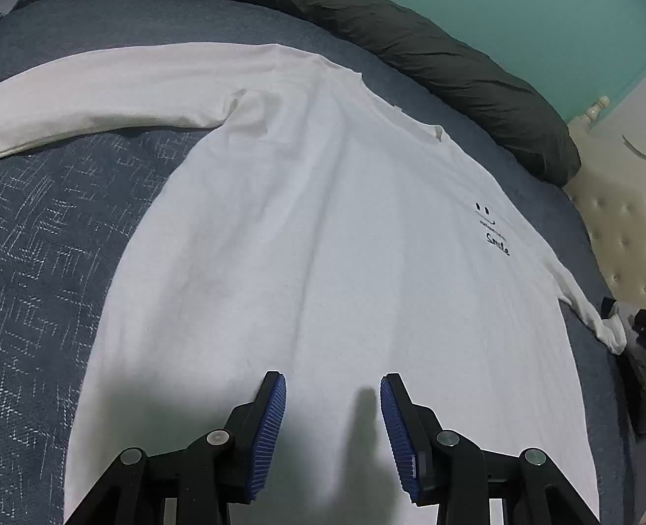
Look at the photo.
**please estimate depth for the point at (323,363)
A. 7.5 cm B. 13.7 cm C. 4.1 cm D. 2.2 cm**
B. 13.7 cm

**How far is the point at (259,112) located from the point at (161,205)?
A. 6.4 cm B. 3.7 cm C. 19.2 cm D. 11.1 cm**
D. 11.1 cm

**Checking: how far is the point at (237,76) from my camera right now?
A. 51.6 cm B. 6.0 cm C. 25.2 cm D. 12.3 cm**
C. 25.2 cm

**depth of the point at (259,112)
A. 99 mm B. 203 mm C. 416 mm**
B. 203 mm

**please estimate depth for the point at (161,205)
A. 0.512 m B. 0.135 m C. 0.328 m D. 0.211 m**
B. 0.135 m

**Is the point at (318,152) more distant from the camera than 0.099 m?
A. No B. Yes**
B. Yes

